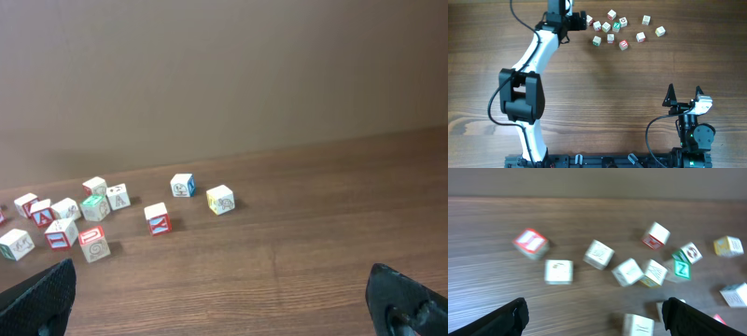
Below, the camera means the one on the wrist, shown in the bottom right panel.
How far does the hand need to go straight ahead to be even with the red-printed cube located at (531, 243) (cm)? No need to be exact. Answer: 13 centimeters
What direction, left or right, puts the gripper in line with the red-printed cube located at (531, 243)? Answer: left
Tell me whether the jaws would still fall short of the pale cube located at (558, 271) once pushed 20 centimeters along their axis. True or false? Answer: false
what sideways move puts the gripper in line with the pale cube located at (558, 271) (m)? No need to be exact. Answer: 0.05 meters to the left
